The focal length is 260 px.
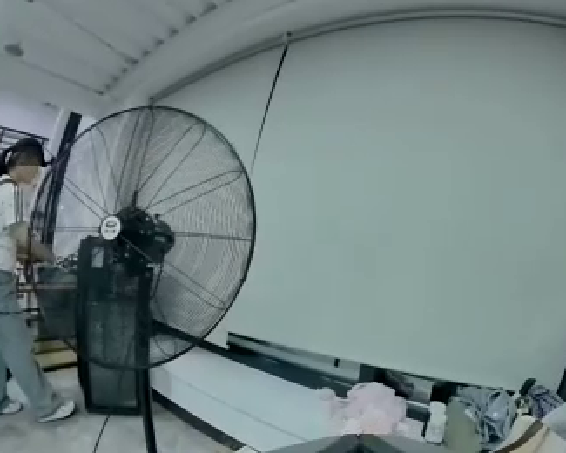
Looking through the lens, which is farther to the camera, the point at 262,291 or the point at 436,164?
the point at 262,291

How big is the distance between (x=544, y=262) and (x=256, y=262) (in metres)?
1.391

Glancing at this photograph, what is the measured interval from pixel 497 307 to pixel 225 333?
1.462 m

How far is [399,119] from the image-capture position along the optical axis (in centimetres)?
120.8

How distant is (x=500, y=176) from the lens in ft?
2.916

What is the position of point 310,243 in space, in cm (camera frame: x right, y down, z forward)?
(13.4, 7.9, 131.7)

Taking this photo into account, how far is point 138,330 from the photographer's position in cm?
79.8

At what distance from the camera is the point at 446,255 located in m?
0.940

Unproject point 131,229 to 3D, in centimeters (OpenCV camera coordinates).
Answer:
(-45.0, -1.1, 79.6)

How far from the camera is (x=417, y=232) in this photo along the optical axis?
1034 mm

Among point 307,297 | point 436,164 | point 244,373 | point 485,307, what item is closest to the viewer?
point 485,307

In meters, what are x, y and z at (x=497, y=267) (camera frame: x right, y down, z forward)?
(0.833, 0.112, 0.812)

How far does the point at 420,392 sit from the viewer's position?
3.588ft

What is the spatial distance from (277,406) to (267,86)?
1.903 m

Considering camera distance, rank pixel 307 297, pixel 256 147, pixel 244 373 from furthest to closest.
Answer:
pixel 256 147, pixel 244 373, pixel 307 297

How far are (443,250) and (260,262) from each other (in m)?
0.942

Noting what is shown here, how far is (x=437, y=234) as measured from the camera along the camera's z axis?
98.2cm

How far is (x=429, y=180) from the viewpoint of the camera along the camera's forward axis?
41.62 inches

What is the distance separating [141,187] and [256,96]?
48.80 inches

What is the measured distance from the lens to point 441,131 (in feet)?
3.538

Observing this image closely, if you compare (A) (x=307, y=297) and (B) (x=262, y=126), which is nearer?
(A) (x=307, y=297)

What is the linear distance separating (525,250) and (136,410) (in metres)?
2.297
